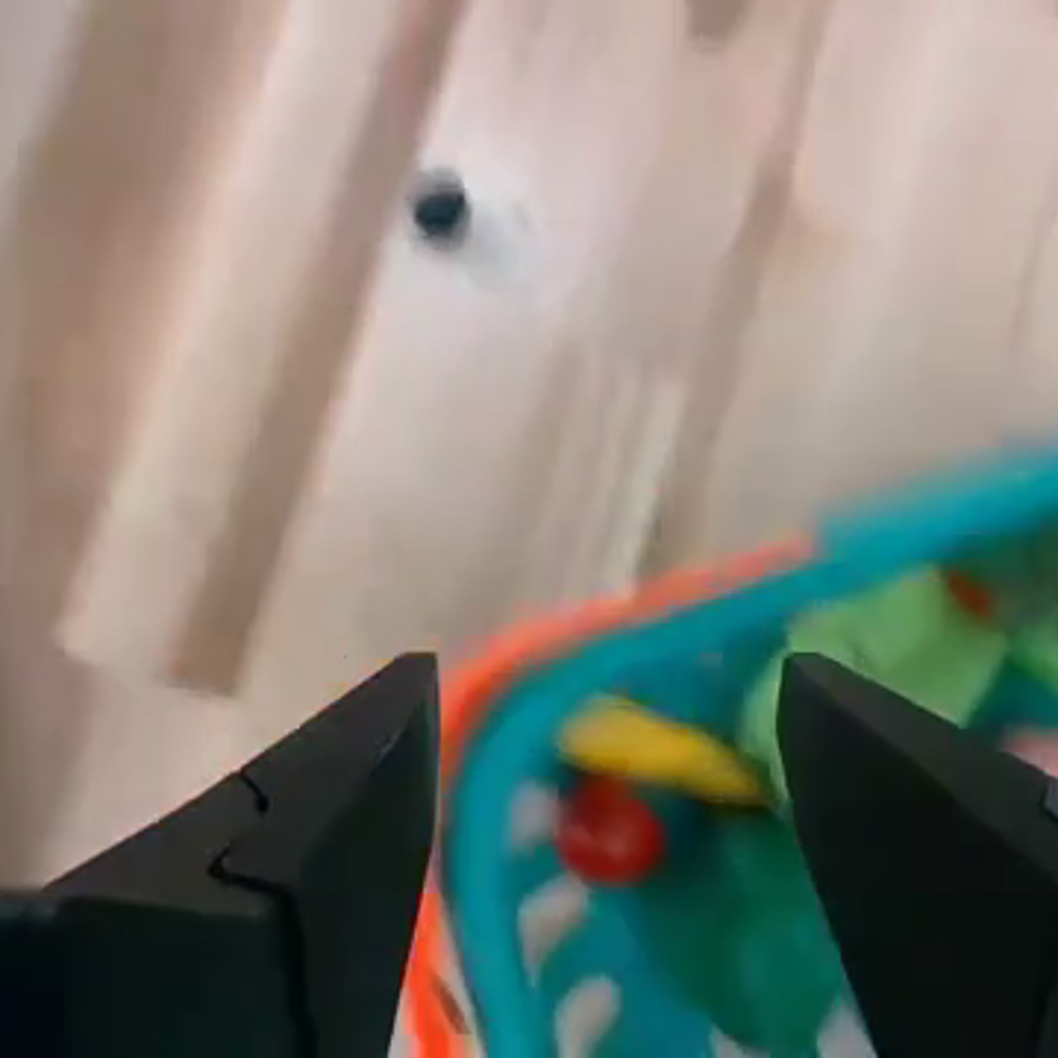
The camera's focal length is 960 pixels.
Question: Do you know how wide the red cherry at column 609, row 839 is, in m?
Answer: 0.027 m

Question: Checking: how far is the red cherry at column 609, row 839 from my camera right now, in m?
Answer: 0.248 m

